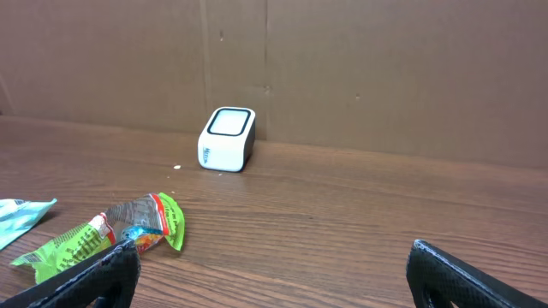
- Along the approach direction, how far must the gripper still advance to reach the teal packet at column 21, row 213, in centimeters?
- 22.7 centimeters
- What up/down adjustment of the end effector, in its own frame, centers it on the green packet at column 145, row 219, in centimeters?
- 14.0 centimeters down
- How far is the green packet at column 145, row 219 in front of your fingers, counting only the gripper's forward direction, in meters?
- 0.197 meters
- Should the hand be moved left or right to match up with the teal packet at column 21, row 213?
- Left
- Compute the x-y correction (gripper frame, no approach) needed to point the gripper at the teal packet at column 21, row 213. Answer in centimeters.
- 33.6 centimeters left, 15.5 centimeters down
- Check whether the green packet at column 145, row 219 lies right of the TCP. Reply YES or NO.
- NO
